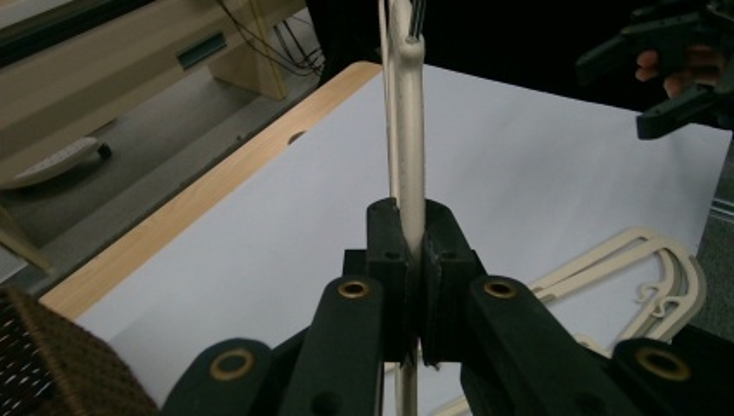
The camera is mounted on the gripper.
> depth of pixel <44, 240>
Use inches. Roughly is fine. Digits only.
54
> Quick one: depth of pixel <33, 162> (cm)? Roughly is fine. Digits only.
117
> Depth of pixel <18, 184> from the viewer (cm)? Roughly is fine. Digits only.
147
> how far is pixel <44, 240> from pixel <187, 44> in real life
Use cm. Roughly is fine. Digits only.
90
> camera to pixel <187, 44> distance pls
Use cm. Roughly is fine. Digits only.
137
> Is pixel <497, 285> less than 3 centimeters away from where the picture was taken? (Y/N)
N
